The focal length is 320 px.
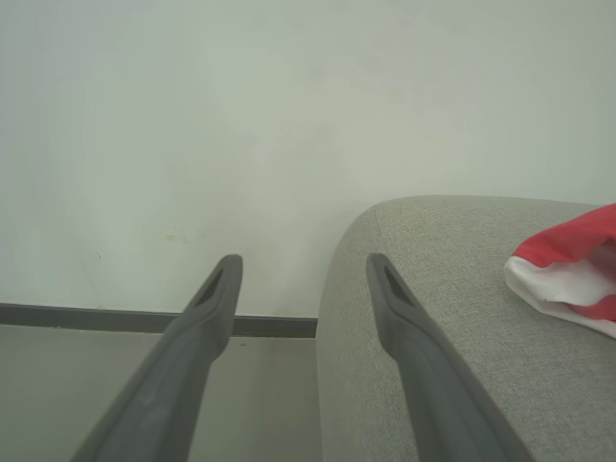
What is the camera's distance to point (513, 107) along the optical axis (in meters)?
0.383

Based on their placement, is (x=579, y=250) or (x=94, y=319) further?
(x=94, y=319)

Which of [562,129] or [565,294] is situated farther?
[562,129]

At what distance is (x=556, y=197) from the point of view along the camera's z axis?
434 mm

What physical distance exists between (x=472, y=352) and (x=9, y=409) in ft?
2.054

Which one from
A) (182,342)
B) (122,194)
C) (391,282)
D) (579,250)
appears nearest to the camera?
(182,342)

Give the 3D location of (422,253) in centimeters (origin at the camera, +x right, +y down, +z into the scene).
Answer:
(9.7, 1.9, 26.1)

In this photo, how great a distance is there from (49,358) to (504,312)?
2.193ft

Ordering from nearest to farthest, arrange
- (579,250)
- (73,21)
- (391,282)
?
1. (391,282)
2. (579,250)
3. (73,21)

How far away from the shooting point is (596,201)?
0.433 m

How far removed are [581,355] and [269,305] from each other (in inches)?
17.75

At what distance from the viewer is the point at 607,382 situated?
139 mm

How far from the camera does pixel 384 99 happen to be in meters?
0.384

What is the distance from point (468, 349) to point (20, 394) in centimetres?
62.9

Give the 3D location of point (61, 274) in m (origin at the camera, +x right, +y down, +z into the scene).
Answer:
(-0.409, 0.073, 0.514)

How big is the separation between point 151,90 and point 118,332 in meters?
0.434

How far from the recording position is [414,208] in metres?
0.332

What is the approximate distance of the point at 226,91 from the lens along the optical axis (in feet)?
1.258

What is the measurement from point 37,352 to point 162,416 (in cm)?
65.6

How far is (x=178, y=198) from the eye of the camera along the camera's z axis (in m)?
0.449

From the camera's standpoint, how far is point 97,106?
1.289 feet

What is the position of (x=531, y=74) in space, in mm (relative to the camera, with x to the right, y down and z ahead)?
(263, -185, 365)

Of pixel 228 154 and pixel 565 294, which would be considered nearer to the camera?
pixel 565 294
